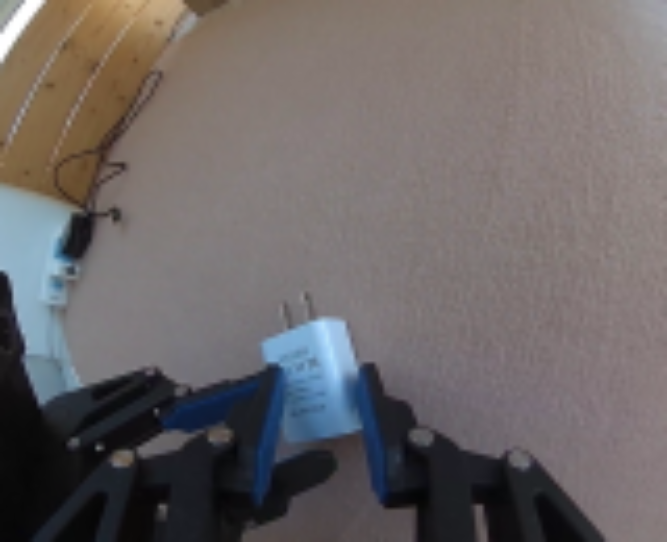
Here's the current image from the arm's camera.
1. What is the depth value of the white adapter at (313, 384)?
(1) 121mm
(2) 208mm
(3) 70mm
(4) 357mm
(1) 121mm
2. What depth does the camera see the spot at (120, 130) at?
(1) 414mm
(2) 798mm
(1) 414mm
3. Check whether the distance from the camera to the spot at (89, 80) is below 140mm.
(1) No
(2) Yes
(1) No
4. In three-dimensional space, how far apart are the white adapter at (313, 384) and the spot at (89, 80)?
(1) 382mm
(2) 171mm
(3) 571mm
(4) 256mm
(3) 571mm
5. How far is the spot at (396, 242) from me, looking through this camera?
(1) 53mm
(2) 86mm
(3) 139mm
(3) 139mm
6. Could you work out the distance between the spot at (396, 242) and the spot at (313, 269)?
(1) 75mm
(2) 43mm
(2) 43mm
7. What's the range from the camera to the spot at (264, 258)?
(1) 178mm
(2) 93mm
(1) 178mm
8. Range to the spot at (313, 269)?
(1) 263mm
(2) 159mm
(2) 159mm
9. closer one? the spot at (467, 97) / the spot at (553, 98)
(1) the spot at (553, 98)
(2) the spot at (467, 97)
(1) the spot at (553, 98)
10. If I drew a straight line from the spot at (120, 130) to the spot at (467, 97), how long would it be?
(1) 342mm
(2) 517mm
(2) 517mm
